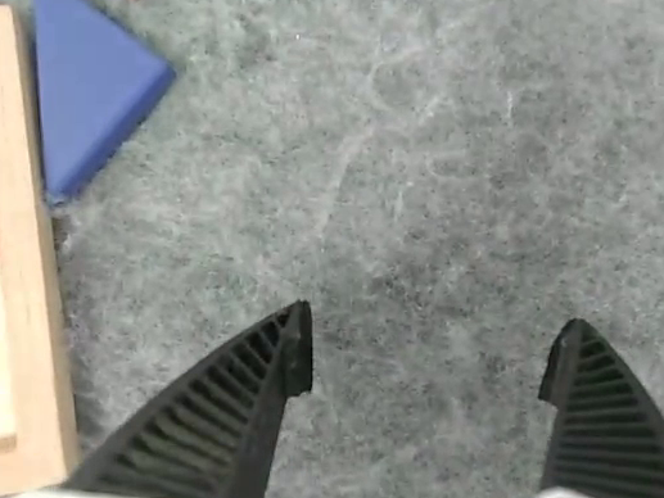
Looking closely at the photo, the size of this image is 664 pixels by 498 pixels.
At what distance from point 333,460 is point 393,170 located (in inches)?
3.05

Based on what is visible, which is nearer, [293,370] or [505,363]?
[293,370]

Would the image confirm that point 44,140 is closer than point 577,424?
No

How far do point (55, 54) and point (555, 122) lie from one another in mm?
138

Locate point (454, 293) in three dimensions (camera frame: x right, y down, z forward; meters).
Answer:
(0.033, 0.012, 0.158)

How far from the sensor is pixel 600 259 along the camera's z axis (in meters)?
0.161

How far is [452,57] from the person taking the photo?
164 millimetres

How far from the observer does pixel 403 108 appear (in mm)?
162

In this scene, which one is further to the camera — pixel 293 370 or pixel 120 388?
pixel 120 388

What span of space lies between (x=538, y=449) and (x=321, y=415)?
0.057m

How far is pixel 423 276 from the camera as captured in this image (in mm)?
158

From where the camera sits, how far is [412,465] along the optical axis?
151mm

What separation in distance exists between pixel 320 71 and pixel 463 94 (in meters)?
0.041

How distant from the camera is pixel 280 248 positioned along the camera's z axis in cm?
15.6

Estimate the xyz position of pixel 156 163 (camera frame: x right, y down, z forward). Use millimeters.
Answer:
(-48, -23, 158)

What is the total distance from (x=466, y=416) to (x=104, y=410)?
0.092m

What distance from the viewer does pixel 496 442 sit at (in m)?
0.153

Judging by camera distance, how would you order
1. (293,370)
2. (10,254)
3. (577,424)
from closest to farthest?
(577,424) < (293,370) < (10,254)

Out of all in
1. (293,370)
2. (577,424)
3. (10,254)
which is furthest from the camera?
(10,254)

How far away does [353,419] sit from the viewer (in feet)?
0.498

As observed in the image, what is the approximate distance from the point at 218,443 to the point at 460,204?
97mm

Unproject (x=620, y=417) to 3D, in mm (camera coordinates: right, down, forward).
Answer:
(47, 27, 96)

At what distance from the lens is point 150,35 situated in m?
0.162
